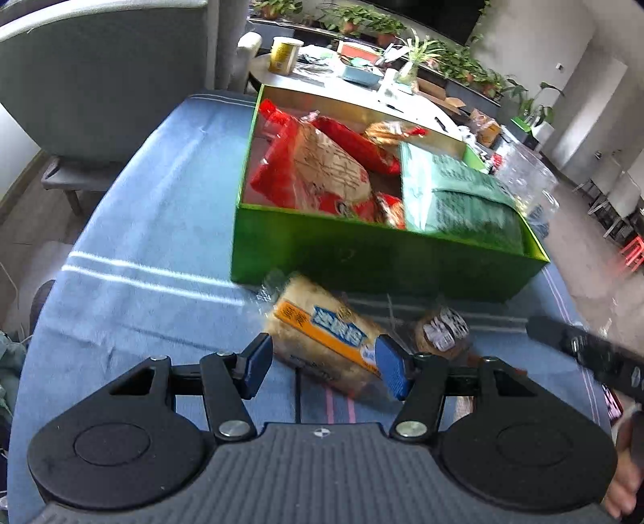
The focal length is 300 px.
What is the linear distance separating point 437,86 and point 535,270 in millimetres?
2488

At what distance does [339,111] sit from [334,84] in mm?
648

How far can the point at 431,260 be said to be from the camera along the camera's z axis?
0.673 feet

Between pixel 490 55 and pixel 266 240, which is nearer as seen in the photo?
pixel 266 240

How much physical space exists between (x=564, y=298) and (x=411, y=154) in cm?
31.1

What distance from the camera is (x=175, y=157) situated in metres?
0.26

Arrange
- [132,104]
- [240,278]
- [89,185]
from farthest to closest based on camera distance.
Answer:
1. [89,185]
2. [132,104]
3. [240,278]

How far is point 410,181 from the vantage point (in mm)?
225

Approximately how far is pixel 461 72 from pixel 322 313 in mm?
2720

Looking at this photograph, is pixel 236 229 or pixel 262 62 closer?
pixel 236 229

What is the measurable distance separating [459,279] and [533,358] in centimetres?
12.8

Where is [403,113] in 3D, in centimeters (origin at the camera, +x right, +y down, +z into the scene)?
(25.6, -48.7, 82.9)

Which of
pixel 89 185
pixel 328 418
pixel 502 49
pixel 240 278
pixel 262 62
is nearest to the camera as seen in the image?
pixel 328 418

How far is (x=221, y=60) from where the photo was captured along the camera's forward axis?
0.48 m

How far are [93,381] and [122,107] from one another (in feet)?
1.89

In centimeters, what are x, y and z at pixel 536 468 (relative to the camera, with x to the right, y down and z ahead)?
(4.3, 3.9, 3.8)

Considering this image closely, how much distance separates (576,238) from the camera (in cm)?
204.1

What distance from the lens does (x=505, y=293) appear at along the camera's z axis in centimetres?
25.5

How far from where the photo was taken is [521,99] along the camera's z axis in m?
2.16

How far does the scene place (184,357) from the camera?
0.520 ft

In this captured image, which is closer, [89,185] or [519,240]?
[519,240]

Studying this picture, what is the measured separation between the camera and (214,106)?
1.148ft

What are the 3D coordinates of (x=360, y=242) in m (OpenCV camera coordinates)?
(0.024, -0.017, 0.185)
